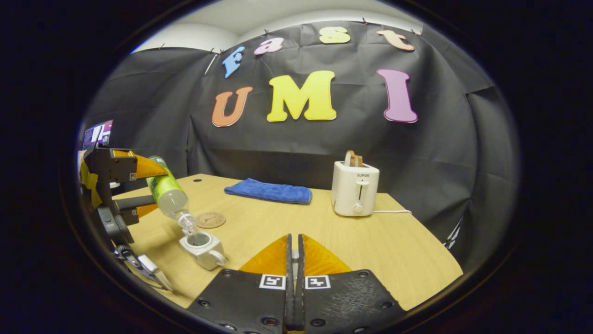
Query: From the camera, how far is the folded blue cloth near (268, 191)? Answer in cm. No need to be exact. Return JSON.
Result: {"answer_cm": 58}
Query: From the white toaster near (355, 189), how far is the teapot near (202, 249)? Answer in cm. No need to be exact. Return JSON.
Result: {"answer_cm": 40}
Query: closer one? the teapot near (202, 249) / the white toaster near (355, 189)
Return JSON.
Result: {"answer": "teapot"}
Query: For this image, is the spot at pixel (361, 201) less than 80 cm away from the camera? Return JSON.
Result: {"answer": true}
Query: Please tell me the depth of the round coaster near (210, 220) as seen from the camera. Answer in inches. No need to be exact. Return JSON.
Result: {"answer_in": 13}
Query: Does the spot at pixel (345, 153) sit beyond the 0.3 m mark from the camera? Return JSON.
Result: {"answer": true}
